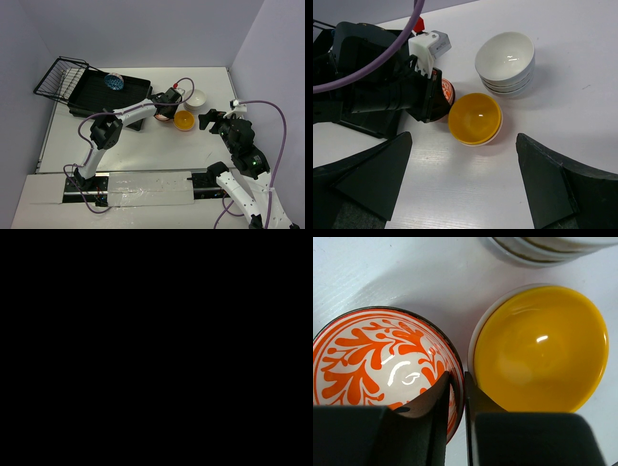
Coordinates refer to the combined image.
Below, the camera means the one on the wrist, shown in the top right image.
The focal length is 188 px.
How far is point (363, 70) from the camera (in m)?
0.20
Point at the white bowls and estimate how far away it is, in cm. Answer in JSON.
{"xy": [505, 57], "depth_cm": 39.1}
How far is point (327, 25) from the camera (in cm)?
65.8
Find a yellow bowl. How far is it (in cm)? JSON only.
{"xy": [475, 117], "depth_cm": 42.3}
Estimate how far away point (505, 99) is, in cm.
45.3
